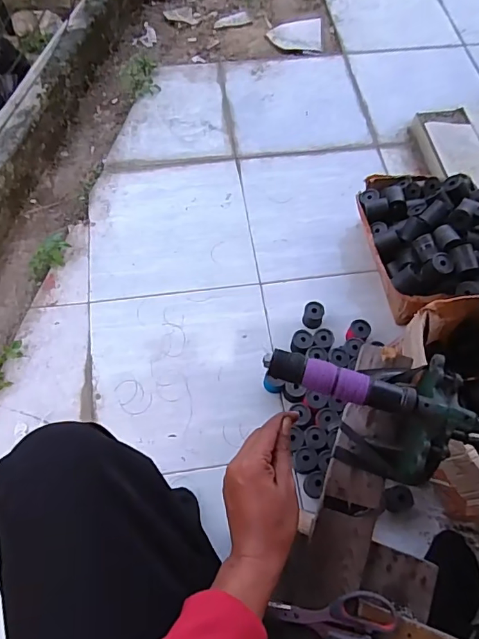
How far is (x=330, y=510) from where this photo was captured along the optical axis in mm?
550

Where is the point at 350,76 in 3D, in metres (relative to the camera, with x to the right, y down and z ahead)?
(0.348, -0.759, 1.422)

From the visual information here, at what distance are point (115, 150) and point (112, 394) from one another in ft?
2.28

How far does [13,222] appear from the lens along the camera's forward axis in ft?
3.87

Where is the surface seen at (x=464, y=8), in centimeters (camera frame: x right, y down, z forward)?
(79.4, -109.6, 160.7)

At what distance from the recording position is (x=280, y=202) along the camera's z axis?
1185 millimetres

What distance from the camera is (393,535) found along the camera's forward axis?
0.85 metres

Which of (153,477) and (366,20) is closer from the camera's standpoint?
(153,477)

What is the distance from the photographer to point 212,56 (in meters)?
1.50

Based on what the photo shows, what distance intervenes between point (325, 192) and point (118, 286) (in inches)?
23.25

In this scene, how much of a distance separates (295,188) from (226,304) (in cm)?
39.1

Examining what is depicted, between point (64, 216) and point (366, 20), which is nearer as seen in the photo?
point (64, 216)

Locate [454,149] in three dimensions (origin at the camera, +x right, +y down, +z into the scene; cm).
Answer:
(57.0, -45.0, 120.7)

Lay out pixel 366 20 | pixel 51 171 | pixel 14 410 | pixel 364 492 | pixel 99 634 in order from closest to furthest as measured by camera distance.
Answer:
pixel 99 634
pixel 364 492
pixel 14 410
pixel 51 171
pixel 366 20

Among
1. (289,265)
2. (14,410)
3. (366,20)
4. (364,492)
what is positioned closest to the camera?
(364,492)

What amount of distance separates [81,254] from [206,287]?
31.9cm

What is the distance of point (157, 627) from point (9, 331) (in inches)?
32.66

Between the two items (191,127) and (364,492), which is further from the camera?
(191,127)

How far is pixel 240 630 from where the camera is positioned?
0.38 meters

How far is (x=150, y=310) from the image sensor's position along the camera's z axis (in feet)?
3.44

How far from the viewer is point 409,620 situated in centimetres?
51.8

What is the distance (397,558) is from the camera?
1.796 ft

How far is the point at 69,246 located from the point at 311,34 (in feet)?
3.59
